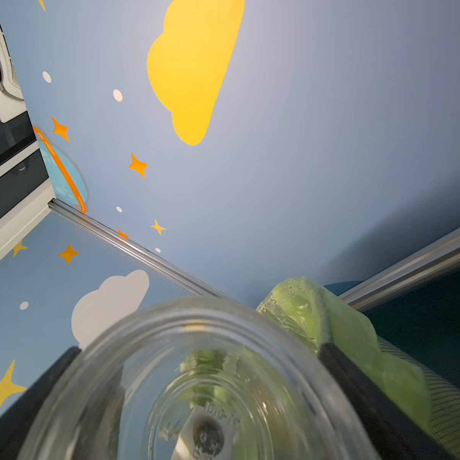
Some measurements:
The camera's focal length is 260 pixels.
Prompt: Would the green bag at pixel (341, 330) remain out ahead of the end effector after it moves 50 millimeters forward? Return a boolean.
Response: True

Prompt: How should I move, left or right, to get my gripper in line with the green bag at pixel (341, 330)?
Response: right

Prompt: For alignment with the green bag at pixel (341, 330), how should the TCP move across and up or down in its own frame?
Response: Right 122 millimeters / down 86 millimeters

